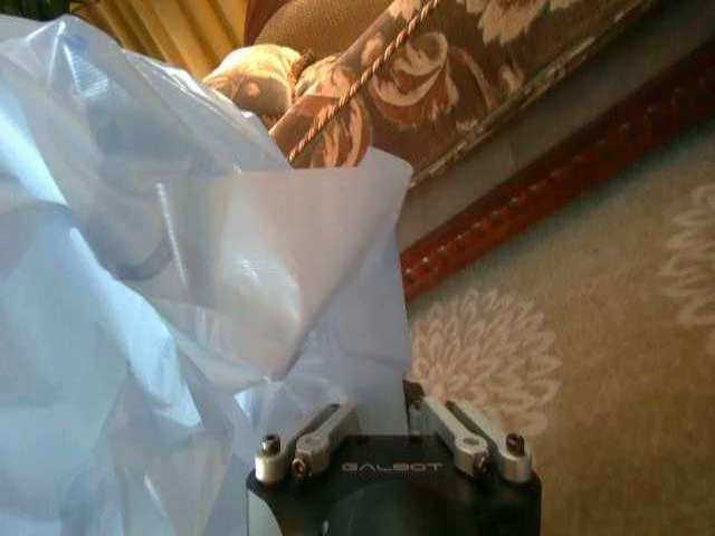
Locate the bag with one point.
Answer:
(167, 278)

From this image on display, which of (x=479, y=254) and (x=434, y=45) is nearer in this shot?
(x=434, y=45)

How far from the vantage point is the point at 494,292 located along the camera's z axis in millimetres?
775

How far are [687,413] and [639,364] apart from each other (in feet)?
0.25

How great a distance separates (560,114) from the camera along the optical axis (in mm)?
634

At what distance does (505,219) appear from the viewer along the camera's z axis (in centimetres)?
70.6

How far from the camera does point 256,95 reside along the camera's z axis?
88.3cm

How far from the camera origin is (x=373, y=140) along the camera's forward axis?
0.63 meters

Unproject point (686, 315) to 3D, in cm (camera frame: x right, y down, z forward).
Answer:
(44.7, 4.2, 49.4)

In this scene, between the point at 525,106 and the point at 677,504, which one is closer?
the point at 677,504

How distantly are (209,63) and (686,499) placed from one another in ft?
8.22

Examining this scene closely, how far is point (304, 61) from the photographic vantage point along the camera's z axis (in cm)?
133.4

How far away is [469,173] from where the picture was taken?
687 mm

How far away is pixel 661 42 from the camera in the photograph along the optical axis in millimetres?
574

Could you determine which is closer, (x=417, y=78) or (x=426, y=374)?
(x=417, y=78)

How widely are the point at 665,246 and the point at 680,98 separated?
0.19 m

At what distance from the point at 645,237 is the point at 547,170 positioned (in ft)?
0.58

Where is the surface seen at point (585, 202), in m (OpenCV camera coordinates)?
(0.471, -0.114, 0.755)
